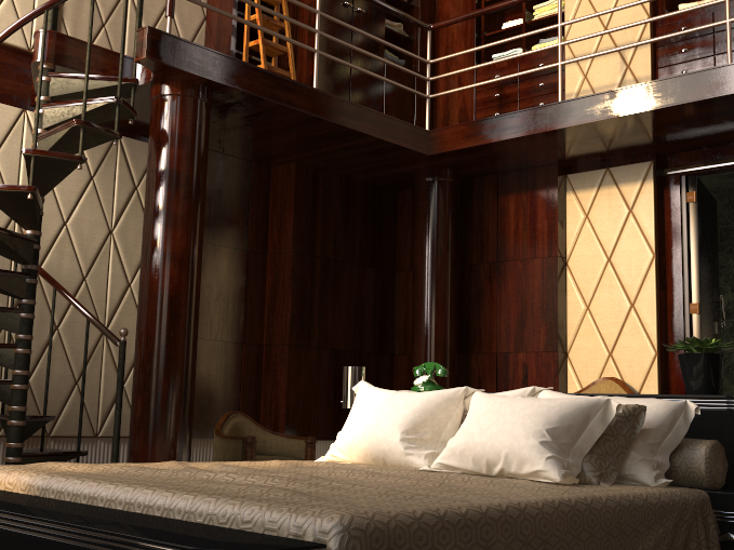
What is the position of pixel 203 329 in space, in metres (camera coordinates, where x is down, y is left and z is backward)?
(0.34, 1.02, -5.98)

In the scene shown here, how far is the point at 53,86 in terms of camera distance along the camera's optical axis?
15.2 ft

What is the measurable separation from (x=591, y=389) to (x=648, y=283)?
0.72 m

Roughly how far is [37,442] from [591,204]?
3634 millimetres

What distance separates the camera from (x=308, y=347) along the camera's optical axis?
6.33 metres

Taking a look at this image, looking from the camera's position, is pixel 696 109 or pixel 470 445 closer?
pixel 470 445

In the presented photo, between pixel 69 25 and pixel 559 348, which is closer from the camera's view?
pixel 69 25

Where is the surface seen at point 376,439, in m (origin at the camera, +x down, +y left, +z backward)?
(0.55, -0.03, -3.21)

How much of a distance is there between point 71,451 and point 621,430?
2853 mm

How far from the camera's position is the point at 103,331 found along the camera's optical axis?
478 cm

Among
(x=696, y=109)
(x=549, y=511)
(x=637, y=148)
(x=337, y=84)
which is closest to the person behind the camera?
(x=549, y=511)

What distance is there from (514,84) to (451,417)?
405 centimetres

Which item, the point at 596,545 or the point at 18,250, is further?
the point at 18,250

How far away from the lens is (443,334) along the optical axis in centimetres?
631

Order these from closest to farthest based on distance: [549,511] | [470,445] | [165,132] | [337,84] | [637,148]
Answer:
1. [549,511]
2. [470,445]
3. [165,132]
4. [637,148]
5. [337,84]

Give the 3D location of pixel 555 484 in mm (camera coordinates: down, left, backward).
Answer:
(582, -521, -2701)

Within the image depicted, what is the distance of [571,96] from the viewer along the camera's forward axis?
6.35 meters

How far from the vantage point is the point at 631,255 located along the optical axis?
593 cm

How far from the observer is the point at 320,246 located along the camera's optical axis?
21.3 feet

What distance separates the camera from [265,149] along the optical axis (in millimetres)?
6089

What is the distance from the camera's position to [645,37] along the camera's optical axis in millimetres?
6052

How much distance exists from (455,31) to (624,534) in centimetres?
527

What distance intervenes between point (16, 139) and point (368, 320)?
2741mm
